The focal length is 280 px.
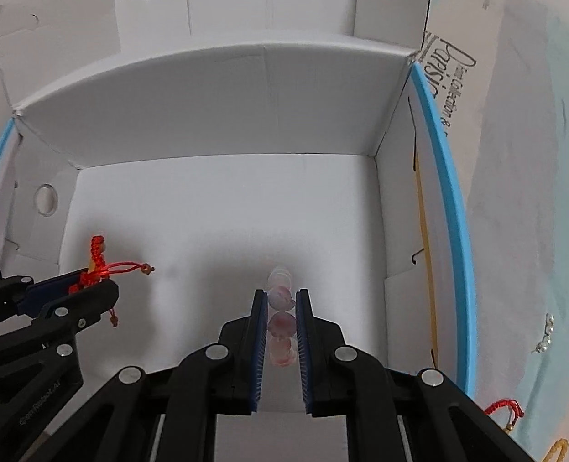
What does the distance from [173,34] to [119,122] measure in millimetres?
211

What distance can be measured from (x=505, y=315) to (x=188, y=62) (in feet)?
1.09

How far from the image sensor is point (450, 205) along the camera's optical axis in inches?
4.43

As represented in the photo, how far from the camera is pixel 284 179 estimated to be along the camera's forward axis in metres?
0.24

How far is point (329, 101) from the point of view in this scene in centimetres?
18.3

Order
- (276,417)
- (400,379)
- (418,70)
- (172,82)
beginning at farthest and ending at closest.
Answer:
(276,417) → (172,82) → (418,70) → (400,379)

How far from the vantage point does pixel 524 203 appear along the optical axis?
230 mm

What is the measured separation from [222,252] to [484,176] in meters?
0.27

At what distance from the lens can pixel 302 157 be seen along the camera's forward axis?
24.8 cm

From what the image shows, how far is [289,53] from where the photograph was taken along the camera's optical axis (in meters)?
0.14

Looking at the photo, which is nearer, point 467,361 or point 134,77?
point 467,361

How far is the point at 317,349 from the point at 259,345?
1.8cm

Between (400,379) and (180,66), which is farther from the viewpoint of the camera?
(180,66)

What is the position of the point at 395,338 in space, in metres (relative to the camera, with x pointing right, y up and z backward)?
(0.079, -0.077, -0.180)

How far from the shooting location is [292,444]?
18.1cm

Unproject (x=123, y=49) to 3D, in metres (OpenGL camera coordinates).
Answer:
(-0.241, 0.273, -0.304)

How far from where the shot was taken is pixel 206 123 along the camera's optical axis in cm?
20.7

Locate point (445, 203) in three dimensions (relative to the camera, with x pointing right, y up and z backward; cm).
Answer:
(7.5, 1.3, -11.5)

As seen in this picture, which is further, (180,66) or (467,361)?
(180,66)

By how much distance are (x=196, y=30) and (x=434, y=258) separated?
1.278ft

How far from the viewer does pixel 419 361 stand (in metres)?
0.14

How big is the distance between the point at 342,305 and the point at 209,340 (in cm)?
10.8

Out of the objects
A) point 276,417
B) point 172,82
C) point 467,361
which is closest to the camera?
point 467,361
